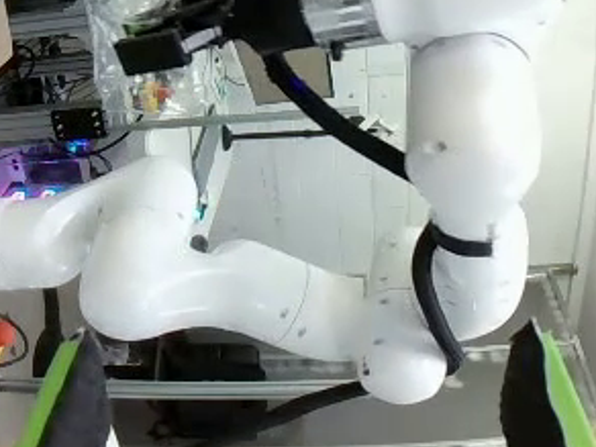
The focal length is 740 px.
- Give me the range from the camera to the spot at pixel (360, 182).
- 3.83 m
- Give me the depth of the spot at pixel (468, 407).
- 3.50 m
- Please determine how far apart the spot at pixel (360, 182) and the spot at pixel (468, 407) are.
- 1.27 m
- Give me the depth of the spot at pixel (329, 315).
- 0.81 m
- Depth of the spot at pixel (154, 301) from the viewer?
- 0.75 m
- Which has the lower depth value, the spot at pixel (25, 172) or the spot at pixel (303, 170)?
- The spot at pixel (25, 172)
